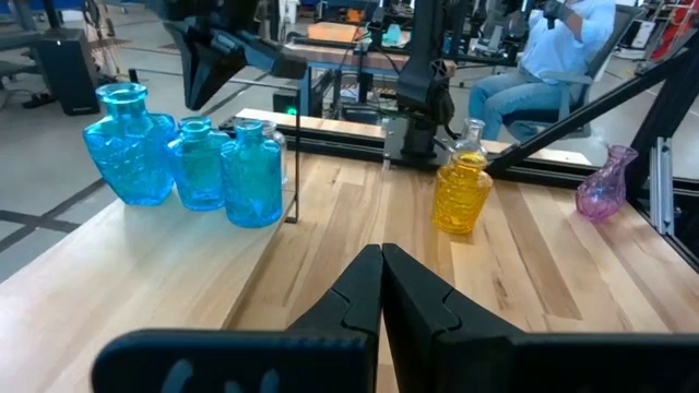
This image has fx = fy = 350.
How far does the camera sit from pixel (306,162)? 63 cm
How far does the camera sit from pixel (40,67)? 275 cm
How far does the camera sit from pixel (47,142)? 246 cm
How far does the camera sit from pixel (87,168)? 221 cm
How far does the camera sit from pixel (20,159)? 224 cm
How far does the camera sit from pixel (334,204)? 52 cm
